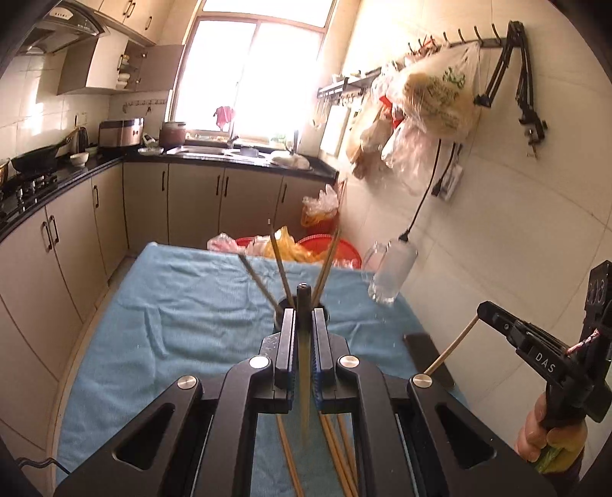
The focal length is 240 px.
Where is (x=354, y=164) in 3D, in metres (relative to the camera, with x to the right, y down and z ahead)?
(0.247, -0.444, 1.088)

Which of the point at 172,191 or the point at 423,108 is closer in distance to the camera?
the point at 423,108

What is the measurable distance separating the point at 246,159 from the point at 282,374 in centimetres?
151.5

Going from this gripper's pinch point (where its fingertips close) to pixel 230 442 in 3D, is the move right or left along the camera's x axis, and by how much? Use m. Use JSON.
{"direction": "left", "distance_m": 0.019}

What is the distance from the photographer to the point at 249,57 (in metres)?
1.42

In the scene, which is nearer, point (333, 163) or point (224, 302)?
point (224, 302)

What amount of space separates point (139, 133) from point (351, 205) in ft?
4.89

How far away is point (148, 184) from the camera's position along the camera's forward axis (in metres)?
1.24

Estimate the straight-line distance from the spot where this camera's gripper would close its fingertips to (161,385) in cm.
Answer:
29.4

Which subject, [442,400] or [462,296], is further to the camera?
[462,296]

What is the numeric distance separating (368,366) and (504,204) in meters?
0.61

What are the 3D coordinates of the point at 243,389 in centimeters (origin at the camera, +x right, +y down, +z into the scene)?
(-2.0, 4.4, 6.5)

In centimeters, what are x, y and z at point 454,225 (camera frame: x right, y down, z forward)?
(44.2, -8.7, 58.8)

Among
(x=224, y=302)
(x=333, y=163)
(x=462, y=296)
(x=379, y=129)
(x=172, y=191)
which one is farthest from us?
(x=333, y=163)

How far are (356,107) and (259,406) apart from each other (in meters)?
1.54

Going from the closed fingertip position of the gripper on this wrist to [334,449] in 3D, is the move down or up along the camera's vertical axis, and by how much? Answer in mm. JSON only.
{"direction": "down", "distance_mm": 238}

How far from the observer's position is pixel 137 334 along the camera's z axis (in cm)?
31.6

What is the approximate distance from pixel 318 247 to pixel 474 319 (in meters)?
0.91

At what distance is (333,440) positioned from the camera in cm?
25.7

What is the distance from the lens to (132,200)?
126.6cm

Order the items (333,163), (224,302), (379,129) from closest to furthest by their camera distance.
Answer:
(224,302) → (379,129) → (333,163)

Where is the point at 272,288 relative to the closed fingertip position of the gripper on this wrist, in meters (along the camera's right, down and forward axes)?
(-0.074, 0.042, 0.403)

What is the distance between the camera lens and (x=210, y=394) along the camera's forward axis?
0.216 feet

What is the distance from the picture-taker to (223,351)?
0.35 meters

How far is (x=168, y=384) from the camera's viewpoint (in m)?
0.27

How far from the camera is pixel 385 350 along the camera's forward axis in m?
0.44

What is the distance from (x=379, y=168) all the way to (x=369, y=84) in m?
0.53
